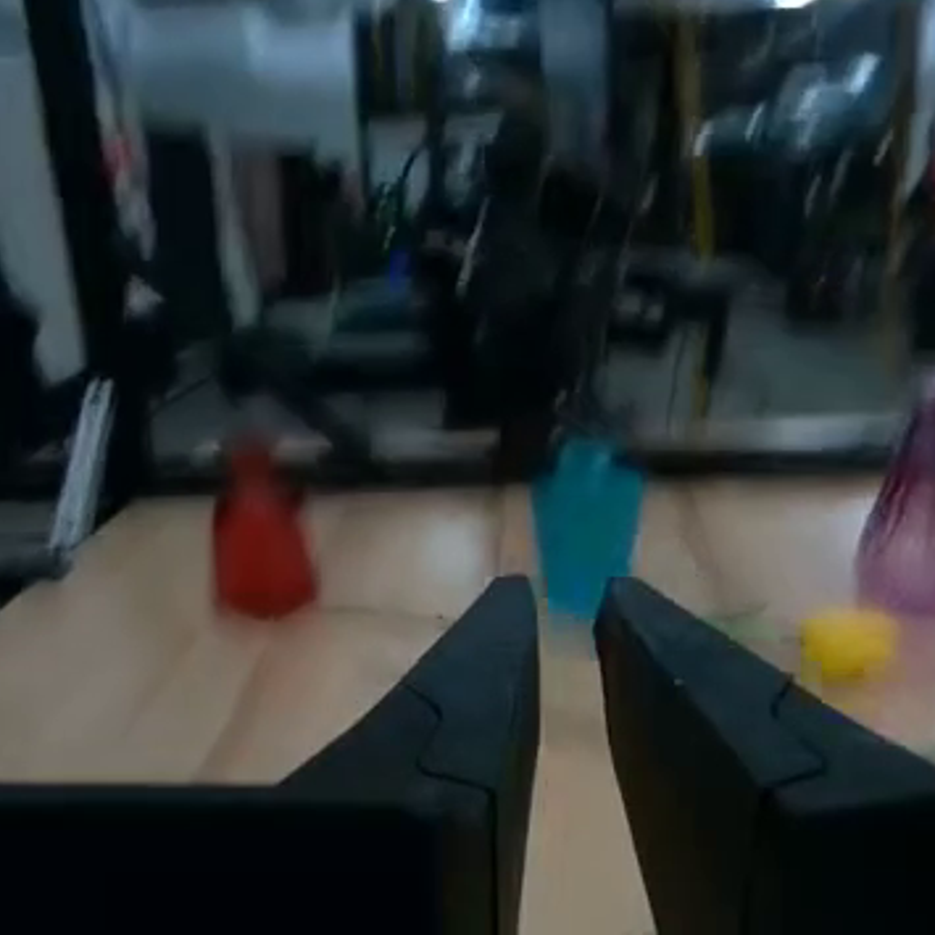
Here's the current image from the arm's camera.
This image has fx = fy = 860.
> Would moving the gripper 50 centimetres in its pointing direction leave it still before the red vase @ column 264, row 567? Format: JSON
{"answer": false}
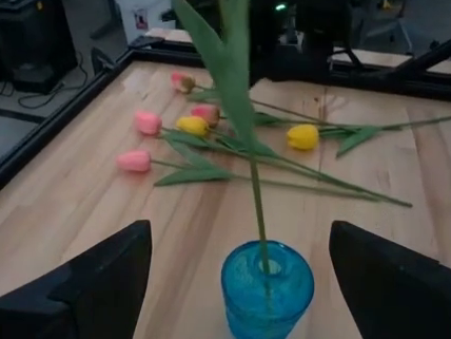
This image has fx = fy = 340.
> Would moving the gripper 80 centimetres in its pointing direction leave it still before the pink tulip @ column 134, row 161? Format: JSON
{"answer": false}
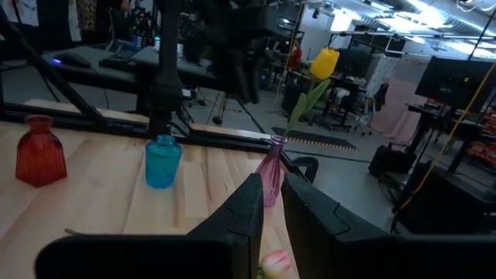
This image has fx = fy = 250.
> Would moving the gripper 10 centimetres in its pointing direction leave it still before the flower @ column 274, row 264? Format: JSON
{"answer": true}
